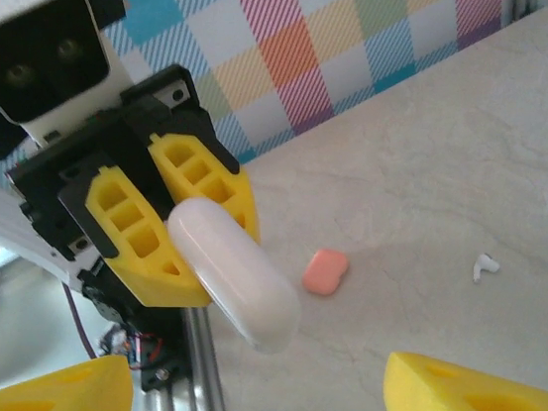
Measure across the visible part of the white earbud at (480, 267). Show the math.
Actual size ≈ 2.4 cm
Edges: (473, 272), (493, 260)
Size in the image = √((493 - 473)² + (272 - 260)²) = 23 px
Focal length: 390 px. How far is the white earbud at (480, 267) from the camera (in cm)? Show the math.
Depth = focal length × actual size / size in the image = 390 × 2.4 / 23 = 40.7 cm
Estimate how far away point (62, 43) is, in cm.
12.6
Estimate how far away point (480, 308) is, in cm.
38.7
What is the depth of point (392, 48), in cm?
71.1
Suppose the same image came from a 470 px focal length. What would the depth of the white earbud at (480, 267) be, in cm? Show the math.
Depth = focal length × actual size / size in the image = 470 × 2.4 / 23 = 49.0 cm
